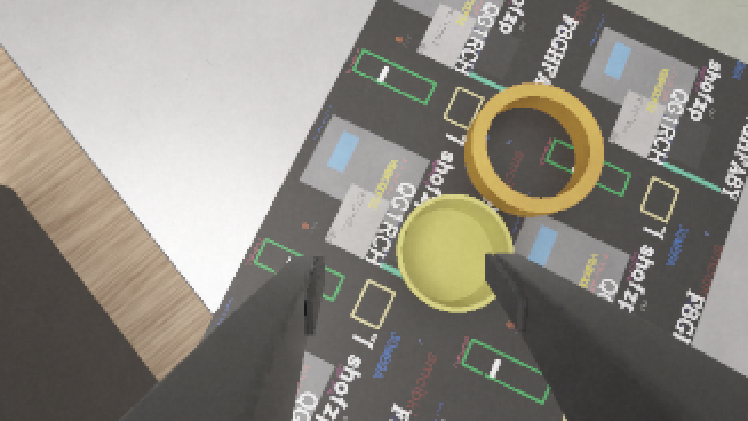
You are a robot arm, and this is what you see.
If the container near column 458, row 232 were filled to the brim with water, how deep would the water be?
2.8 cm
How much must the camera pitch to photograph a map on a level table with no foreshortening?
9°
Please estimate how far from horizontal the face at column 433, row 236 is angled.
0°
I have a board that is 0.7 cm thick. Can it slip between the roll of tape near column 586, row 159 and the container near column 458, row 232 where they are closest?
Yes
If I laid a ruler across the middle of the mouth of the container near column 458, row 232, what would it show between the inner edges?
7.3 cm
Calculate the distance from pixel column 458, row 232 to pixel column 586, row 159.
10.7 cm
